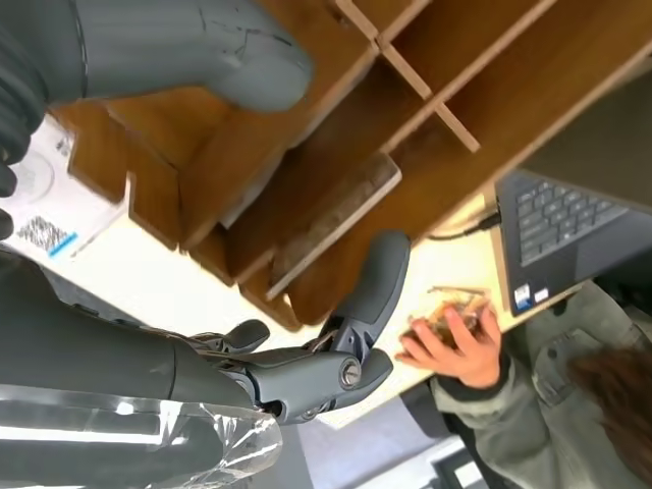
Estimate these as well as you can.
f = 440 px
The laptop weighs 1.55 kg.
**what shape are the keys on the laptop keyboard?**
They're roughly rectangular.

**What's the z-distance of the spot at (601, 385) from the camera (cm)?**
Roughly 63.8 cm from the viewpoint.

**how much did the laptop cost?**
Can't tell from the photo.

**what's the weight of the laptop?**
The laptop weighs 1.55 kg.

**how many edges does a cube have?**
12 edges

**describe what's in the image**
Dark grey robot hands are next to a brown wooden organizer with compartments on a light table, while a person in a grey-green jacket holds a small crinkly item near a laptop.

